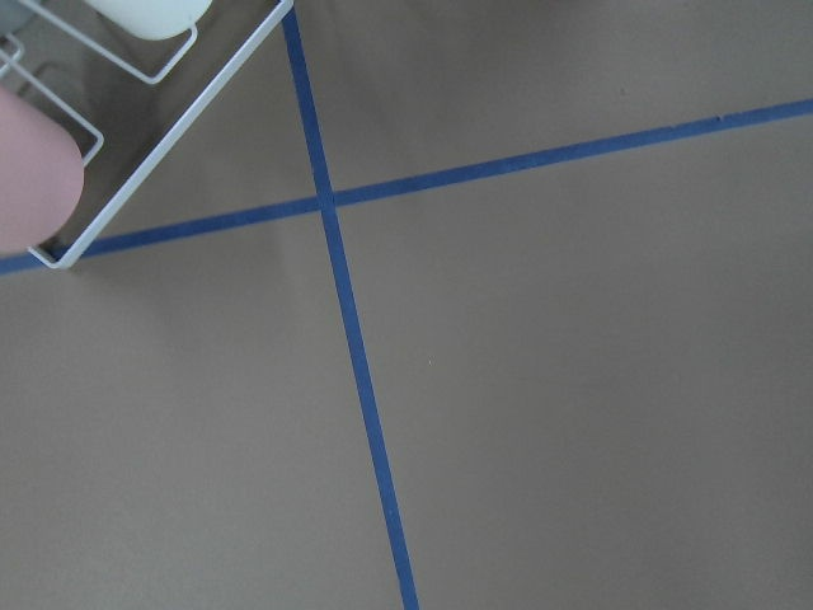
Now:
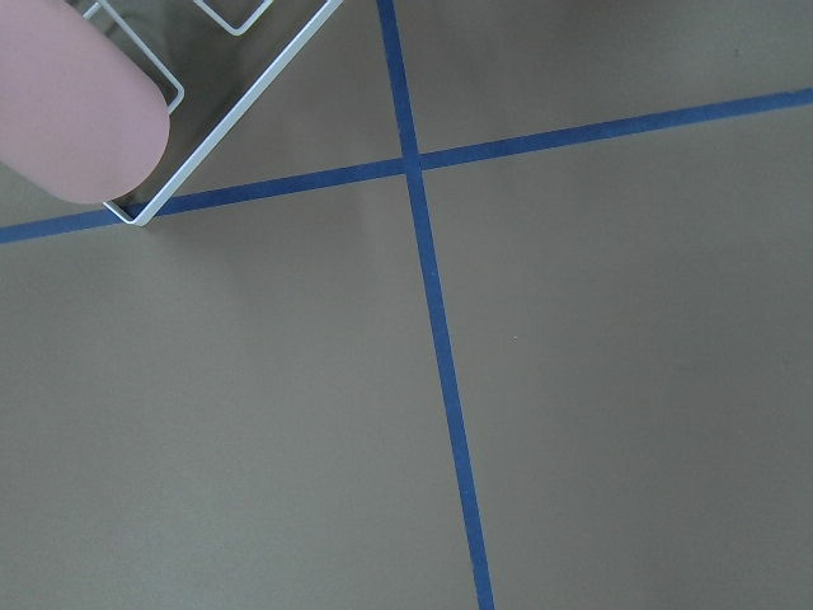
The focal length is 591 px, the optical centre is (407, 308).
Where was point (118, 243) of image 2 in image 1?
[44, 285]
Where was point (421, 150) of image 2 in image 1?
[334, 188]
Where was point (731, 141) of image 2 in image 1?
[621, 173]
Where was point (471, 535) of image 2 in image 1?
[397, 552]
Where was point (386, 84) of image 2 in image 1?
[299, 127]
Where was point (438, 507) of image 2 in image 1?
[364, 527]
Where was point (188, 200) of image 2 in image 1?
[111, 241]
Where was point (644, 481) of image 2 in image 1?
[556, 491]
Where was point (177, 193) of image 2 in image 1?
[100, 236]
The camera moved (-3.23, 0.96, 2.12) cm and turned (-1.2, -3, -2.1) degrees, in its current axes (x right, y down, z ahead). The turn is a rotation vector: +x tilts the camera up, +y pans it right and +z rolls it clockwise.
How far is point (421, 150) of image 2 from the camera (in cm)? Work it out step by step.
In image 1: (334, 188)
Lens distortion: small
With the camera's turn undone = (334, 188) rotated by (1.2, 3, 2.1) degrees = (370, 174)
Disparity in x = 370 - 421 = -51 px
Pixels from centre = 370 - 407 = -37 px
Depth = (focal length * move right - pixels from centre * move ahead) / disparity = (591 * (-3.23) - (-37) * 2.12) / (-51) = (-1908.93 - (-78.44)) / (-51) = -1830.49 / (-51) = 35.9 cm
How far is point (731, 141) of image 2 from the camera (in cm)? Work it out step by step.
In image 1: (621, 173)
Lens distortion: small
With the camera's turn undone = (621, 173) rotated by (1.2, 3, 2.1) degrees = (663, 166)
Disparity in x = 663 - 731 = -68 px
Pixels from centre = 663 - 407 = 256 px
Depth = (focal length * move right - pixels from centre * move ahead) / disparity = (591 * (-3.23) - 256 * 2.12) / (-68) = (-1908.93 - 542.72) / (-68) = -2451.65 / (-68) = 36.1 cm
